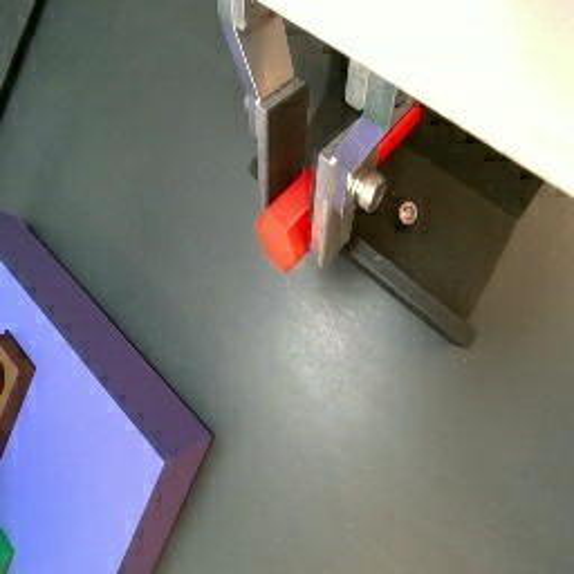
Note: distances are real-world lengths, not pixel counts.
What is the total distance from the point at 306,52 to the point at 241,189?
0.259 ft

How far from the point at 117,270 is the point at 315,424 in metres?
0.170

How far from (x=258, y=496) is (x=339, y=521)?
0.051 m

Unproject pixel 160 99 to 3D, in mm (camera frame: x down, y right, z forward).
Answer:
(-107, -90, 263)

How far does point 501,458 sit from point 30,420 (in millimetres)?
268

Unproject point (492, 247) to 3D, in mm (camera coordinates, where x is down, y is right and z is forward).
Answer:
(-16, 109, 180)

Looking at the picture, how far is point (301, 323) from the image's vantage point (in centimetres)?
21.7

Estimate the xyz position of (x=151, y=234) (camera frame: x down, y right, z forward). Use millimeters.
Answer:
(-30, -95, 258)

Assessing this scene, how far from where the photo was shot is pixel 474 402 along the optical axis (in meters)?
0.184

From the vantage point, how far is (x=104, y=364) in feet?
0.696

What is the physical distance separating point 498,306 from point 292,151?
0.125m

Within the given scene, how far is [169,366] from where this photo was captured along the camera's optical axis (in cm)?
24.5

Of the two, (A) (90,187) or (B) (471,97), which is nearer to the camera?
(B) (471,97)

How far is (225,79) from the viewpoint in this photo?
0.246 meters

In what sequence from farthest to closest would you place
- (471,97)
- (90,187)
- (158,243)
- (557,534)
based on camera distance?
(90,187)
(158,243)
(557,534)
(471,97)

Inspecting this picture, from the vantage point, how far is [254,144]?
0.235 meters

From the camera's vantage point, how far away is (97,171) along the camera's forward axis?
27.9 cm

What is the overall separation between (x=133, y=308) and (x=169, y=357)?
42 mm

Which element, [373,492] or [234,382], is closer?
[373,492]

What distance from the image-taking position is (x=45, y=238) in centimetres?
29.2

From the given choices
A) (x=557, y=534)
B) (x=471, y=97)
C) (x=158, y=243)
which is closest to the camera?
(x=471, y=97)

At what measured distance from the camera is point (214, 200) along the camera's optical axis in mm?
242

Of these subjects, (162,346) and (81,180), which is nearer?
(162,346)
